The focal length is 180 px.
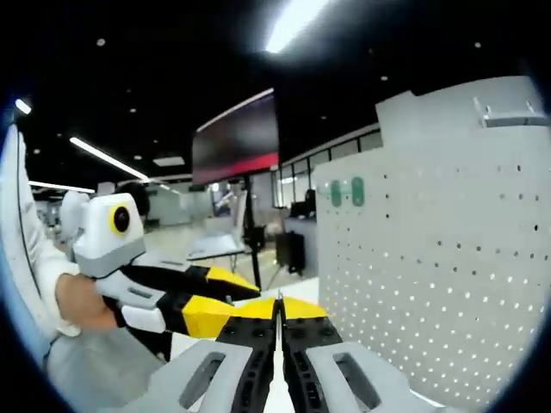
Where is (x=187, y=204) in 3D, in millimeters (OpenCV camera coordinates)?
(-2754, -257, 4994)

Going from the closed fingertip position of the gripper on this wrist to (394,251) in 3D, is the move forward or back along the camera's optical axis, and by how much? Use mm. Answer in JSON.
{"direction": "forward", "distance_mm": 71}

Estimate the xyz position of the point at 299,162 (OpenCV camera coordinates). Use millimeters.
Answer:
(607, -1521, 5302)

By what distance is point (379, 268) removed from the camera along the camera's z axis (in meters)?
0.22

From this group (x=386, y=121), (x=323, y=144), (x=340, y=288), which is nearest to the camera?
(x=340, y=288)

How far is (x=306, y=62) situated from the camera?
1.63 m

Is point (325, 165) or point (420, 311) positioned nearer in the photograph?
point (420, 311)

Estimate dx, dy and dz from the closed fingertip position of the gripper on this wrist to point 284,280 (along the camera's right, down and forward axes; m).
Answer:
(0.066, 0.870, 2.264)

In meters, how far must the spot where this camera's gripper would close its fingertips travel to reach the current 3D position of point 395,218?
0.16

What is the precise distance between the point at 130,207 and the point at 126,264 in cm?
5.4

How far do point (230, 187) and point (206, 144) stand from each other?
4.38 m

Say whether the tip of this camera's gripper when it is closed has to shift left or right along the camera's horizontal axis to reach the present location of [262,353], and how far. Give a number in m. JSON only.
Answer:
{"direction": "left", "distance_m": 0.018}

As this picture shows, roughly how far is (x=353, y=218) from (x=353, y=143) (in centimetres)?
422.5

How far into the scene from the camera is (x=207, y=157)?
84.4 cm

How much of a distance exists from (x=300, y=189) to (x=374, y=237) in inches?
202.19

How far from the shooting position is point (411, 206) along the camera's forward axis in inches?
6.76

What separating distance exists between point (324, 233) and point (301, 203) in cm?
260.2

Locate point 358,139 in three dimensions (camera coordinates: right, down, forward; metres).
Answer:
(1.800, -1.654, 3.608)

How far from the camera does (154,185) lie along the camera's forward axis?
184.29 inches

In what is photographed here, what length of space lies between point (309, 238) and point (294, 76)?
2.27 metres

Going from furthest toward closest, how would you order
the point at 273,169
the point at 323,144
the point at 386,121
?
the point at 323,144
the point at 386,121
the point at 273,169

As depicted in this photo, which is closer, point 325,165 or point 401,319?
point 401,319

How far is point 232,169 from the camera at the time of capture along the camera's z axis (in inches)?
29.55

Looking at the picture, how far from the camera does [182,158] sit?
14.870ft

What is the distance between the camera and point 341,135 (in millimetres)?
3927

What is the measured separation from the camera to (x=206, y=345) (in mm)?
51

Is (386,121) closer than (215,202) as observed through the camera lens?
Yes
